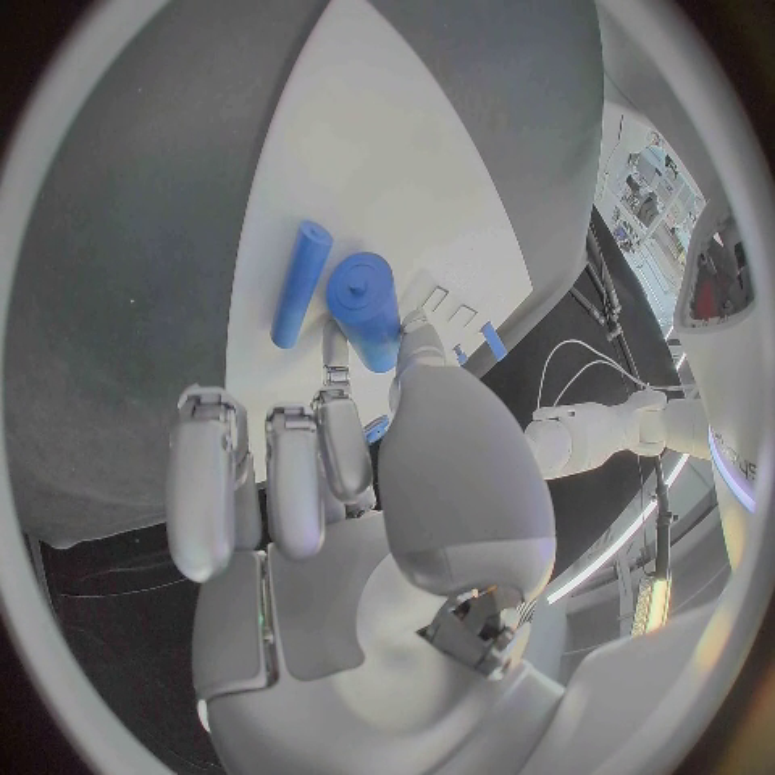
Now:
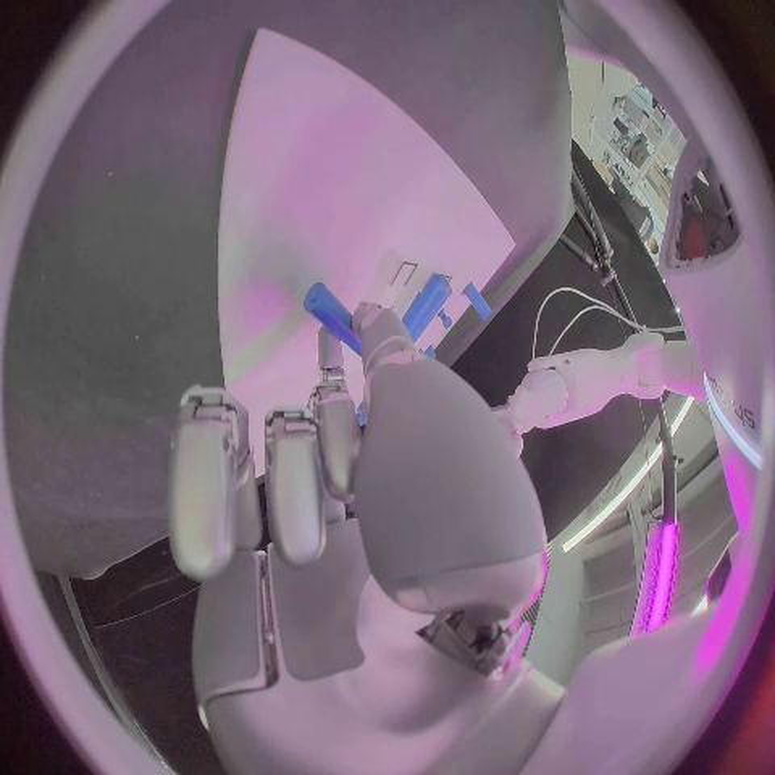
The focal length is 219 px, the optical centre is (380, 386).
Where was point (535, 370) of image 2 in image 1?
[539, 419]
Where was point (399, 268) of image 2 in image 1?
[431, 292]
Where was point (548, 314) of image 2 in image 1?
[554, 364]
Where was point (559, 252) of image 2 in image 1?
[568, 304]
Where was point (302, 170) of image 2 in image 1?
[352, 150]
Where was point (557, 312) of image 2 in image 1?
[564, 363]
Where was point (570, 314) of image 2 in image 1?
[576, 366]
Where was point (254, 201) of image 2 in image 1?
[293, 168]
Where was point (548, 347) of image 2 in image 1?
[552, 399]
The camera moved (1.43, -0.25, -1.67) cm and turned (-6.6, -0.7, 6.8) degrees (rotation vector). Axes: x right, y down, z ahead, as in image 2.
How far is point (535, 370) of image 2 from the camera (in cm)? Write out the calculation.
Match in image 1: (539, 419)
Lens distortion: too large to triangulate
Depth ≈ 35.6 cm
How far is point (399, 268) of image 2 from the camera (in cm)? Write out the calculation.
Match in image 1: (431, 292)
Lens distortion: too large to triangulate
Depth ≈ 14.5 cm
